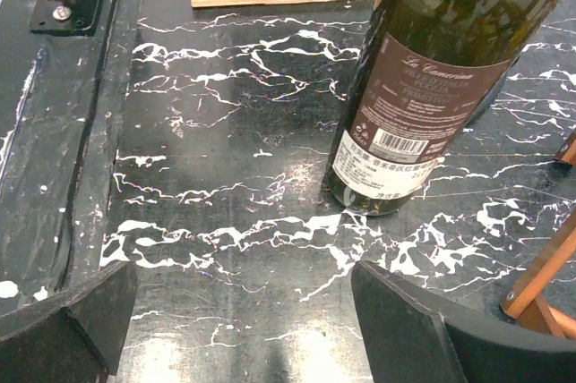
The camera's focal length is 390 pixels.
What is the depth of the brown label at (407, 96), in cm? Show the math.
Physical span ≈ 5.5 cm
Endpoints: (368, 82), (467, 118)
Span in the image = √((467 − 368)² + (118 − 82)²) = 105 px
Distance = focal length × physical span / span in the image = 390 × 5.5 / 105 = 20.4 cm
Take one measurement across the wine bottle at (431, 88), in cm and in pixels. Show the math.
Physical span ≈ 7.0 cm
Endpoints: (365, 39), (470, 117)
Span in the image = √((470 − 365)² + (117 − 39)²) = 131 px
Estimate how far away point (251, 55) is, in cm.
40.0
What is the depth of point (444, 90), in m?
0.185
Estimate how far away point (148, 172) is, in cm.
34.3
